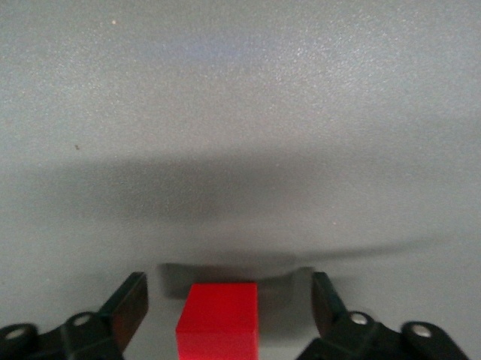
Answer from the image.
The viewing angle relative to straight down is 12°.
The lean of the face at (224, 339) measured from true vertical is 89°.
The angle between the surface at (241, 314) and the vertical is 4°.
